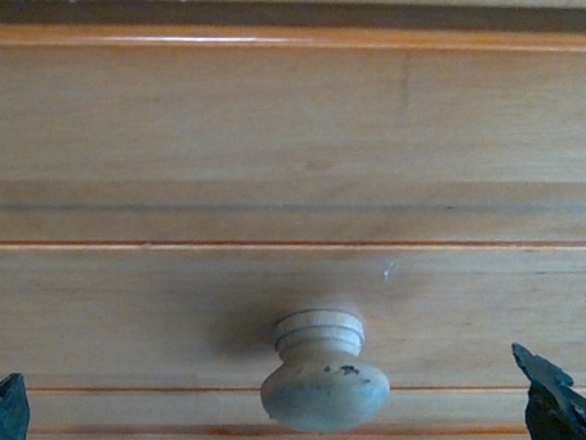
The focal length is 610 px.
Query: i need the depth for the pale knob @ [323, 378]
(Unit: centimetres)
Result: 10.4 cm
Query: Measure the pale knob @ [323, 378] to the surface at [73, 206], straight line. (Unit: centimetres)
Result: 5.1 cm
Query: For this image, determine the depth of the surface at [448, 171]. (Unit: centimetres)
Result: 8.2 cm
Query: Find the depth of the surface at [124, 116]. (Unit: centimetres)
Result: 6.9 cm
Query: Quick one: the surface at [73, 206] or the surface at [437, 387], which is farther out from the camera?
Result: the surface at [437, 387]
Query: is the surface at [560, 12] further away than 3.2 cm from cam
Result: yes
